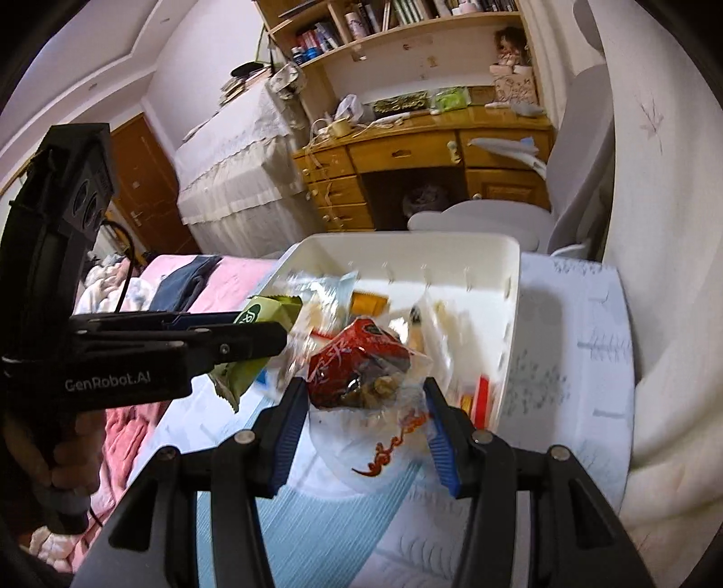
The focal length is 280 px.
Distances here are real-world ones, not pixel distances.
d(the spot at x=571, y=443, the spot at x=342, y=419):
23 cm
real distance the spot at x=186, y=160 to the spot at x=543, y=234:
256 cm
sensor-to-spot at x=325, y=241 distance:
42 cm
